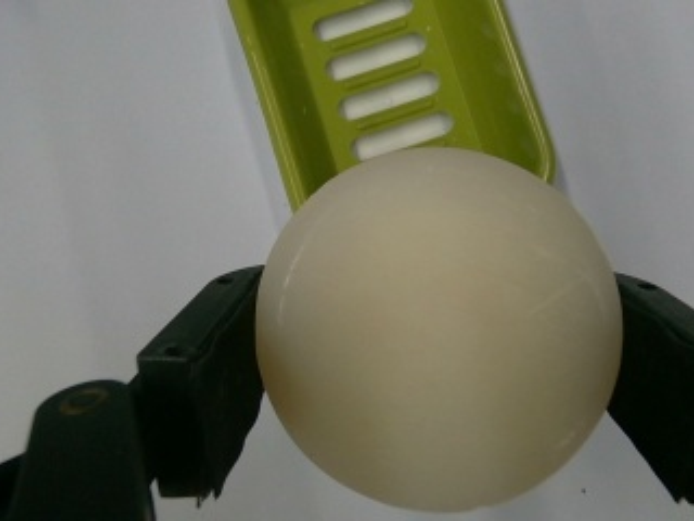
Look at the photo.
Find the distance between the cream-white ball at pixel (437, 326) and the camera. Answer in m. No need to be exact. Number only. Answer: 0.07
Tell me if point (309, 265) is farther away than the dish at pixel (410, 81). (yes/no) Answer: No.
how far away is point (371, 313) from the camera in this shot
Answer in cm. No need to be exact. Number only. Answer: 7
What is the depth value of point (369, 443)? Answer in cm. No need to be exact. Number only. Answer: 8
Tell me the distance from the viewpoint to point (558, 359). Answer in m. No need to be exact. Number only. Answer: 0.07
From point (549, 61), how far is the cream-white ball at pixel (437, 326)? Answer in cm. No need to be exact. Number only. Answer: 17
